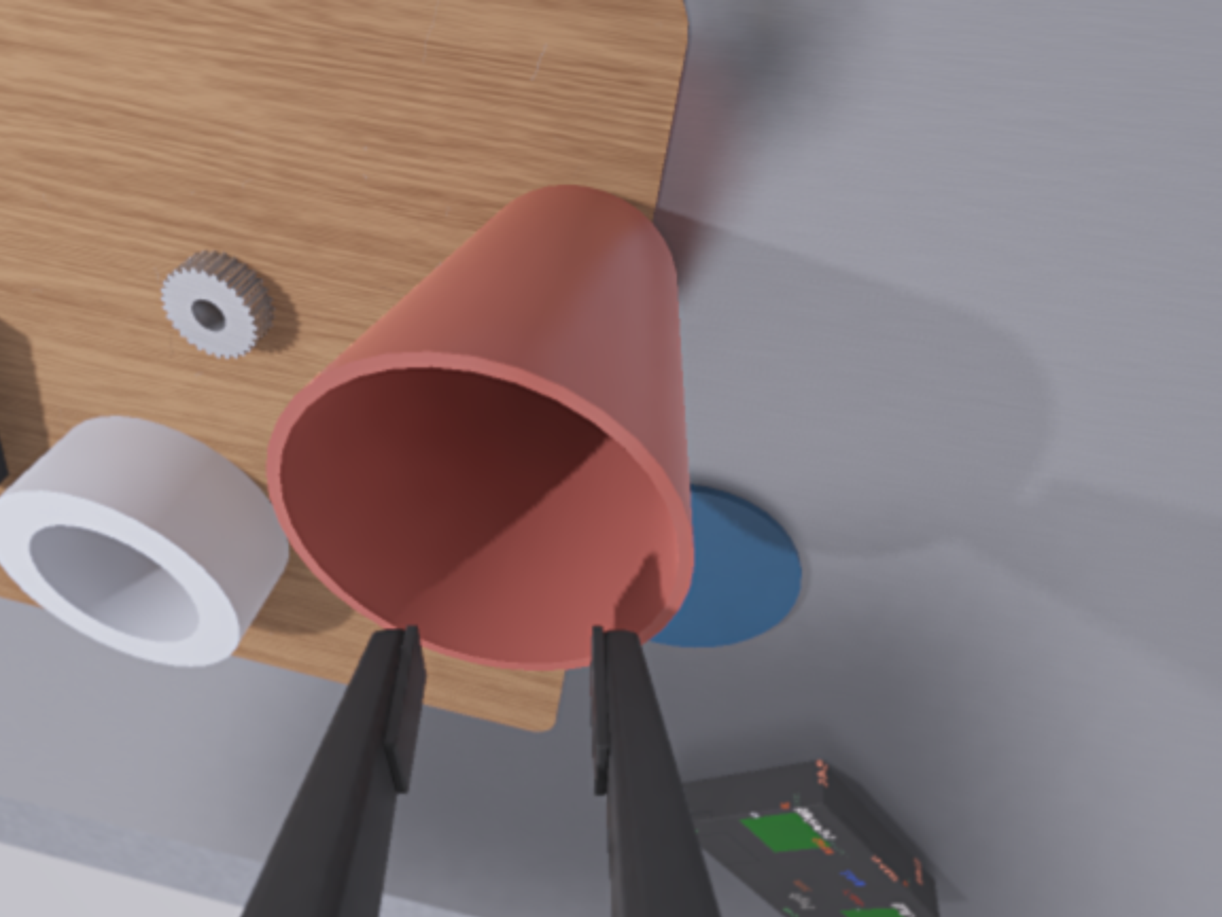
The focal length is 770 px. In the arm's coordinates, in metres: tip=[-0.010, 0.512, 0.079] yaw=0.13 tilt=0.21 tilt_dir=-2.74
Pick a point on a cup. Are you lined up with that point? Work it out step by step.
Cup: at (503, 463)
Where the gripper would land: (613, 306)
Error right in the picture: about -0.025 m
Error up in the picture: about -0.031 m
Picture right, in the arm's axes = (cos(yaw), sin(yaw)) = (cos(0.13), sin(0.13)) = (0.992, 0.130)
Picture up, in the arm's axes = (-sin(yaw), cos(yaw)) = (-0.130, 0.992)
Move = error right * picture right + error up * picture up = -0.025 * (0.992, 0.130) + (-0.031) * (-0.130, 0.992) = (-0.021, -0.034) m
New position = tip + move = (-0.010, 0.512) + (-0.021, -0.034) = (-0.031, 0.478) m
Distance to move = sqrt((-0.021)^2 + (-0.034)^2) = 0.040 m
Lined up (within 0.02 m)? 0.040 >= 0.02, so no
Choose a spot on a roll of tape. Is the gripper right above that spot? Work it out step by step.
Roll of tape: at (153, 512)
Where the gripper would land: (613, 306)
Error right in the picture: about -0.171 m
Error up in the picture: about -0.088 m
Picture right, in the arm's axes = (cos(yaw), sin(yaw)) = (cos(0.13), sin(0.13)) = (0.992, 0.130)
Picture up, in the arm's axes = (-sin(yaw), cos(yaw)) = (-0.130, 0.992)
Move = error right * picture right + error up * picture up = -0.171 * (0.992, 0.130) + (-0.088) * (-0.130, 0.992) = (-0.158, -0.110) m
New position = tip + move = (-0.010, 0.512) + (-0.158, -0.110) = (-0.168, 0.402) m
Distance to move = sqrt((-0.158)^2 + (-0.110)^2) = 0.193 m
Lined up (within 0.02 m)? 0.193 >= 0.02, so no
